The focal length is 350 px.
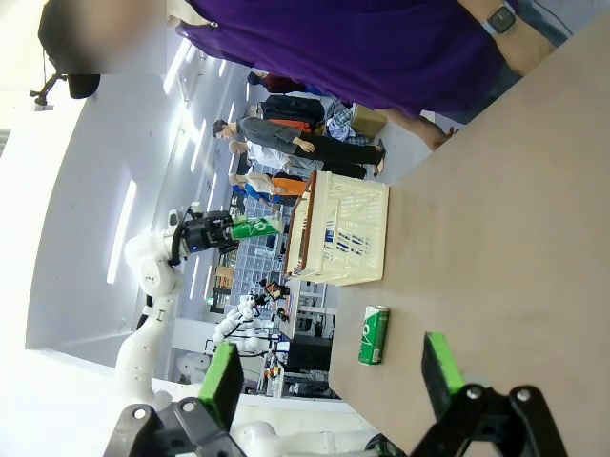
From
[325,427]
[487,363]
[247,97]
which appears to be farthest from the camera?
[247,97]

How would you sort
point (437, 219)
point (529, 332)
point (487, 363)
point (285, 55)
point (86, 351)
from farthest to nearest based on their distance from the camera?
1. point (86, 351)
2. point (437, 219)
3. point (285, 55)
4. point (487, 363)
5. point (529, 332)

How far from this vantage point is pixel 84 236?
2.625 m

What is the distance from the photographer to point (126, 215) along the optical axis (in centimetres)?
337.6

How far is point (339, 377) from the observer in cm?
100.6

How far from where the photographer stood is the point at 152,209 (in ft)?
13.580

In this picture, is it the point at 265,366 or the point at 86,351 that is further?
the point at 265,366

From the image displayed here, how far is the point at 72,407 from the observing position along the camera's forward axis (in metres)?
1.475

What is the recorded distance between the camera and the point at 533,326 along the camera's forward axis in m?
0.334

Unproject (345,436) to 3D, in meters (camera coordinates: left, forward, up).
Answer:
(-0.118, 0.900, -0.602)

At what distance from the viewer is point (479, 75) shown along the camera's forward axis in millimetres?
550

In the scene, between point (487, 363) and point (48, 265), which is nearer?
point (487, 363)

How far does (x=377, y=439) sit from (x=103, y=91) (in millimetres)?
3064

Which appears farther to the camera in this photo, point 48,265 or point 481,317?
point 48,265

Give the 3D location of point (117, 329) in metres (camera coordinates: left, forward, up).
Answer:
(2.223, 3.523, -1.116)

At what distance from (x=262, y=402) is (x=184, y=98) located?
4.043 m

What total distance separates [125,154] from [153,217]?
1.294 m

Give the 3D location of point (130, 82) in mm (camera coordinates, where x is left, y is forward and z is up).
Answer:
(1710, 2798, 1490)

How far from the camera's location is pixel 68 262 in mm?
2407

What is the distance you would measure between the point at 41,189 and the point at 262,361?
3087 millimetres

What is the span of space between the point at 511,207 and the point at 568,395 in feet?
0.853

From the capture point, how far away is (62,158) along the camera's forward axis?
208.0 cm

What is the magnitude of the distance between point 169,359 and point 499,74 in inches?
245.12
